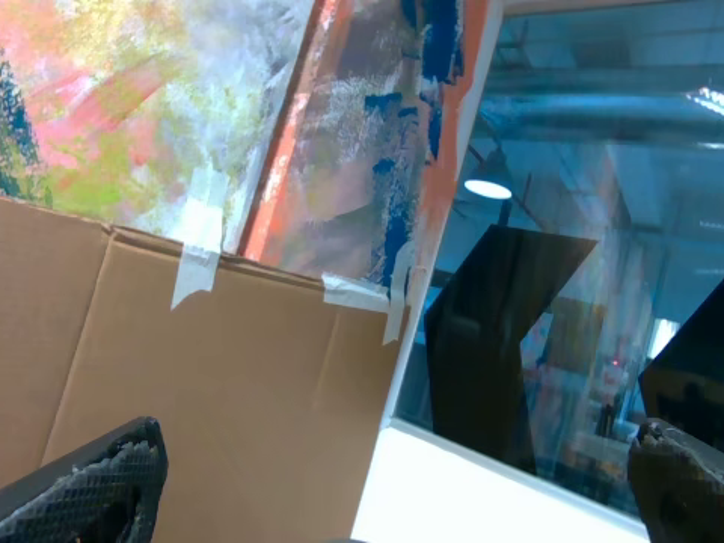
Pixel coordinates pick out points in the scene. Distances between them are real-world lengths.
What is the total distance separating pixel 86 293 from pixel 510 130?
787mm

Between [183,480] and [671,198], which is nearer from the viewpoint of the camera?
[183,480]

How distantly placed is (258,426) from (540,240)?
58.5 cm

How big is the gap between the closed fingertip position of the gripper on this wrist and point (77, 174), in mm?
482

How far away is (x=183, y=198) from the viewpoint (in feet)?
1.835

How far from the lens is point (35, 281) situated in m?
0.456

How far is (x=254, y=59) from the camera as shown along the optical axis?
59.8 cm

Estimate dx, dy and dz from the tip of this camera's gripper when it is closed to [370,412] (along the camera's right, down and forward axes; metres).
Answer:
(0.012, 0.231, 0.825)

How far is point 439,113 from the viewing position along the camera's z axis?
0.926 metres

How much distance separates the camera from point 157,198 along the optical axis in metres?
0.536

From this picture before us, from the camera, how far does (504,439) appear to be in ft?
2.828

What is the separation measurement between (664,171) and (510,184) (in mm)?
266

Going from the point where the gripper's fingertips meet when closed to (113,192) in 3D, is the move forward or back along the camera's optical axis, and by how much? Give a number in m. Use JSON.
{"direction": "forward", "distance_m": 0.406}

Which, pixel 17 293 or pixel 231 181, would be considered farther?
pixel 231 181

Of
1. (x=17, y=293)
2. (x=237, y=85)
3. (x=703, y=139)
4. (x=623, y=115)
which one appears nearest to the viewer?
(x=17, y=293)

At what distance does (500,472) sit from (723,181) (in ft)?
2.004

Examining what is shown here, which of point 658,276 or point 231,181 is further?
point 658,276

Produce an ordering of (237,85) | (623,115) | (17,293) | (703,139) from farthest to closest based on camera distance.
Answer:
1. (623,115)
2. (703,139)
3. (237,85)
4. (17,293)

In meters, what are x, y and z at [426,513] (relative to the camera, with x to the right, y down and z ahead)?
(0.119, 0.445, 0.889)

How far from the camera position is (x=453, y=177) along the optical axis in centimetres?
100.4

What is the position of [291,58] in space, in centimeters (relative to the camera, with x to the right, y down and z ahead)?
(-9.0, -27.7, 64.1)

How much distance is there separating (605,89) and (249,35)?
2.102 feet

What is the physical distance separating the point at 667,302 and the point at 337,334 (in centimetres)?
54.0

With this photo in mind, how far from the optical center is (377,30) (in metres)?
0.750

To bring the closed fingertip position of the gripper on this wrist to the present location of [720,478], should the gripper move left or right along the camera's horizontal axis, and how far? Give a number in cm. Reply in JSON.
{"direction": "right", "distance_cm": 4.5}

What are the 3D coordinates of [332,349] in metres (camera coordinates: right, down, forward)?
(-0.046, 0.126, 0.799)

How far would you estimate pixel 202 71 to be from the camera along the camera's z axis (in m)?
0.550
